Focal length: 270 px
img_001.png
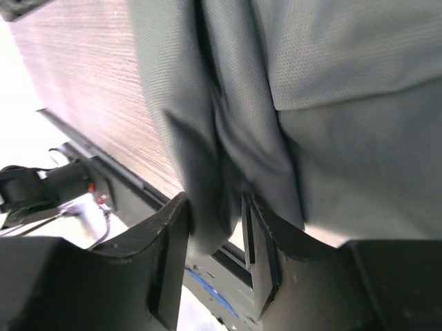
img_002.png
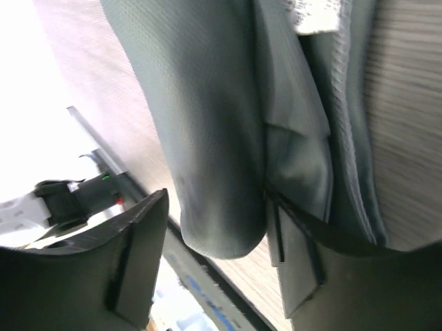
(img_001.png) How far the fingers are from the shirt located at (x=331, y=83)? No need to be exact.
0.08 m
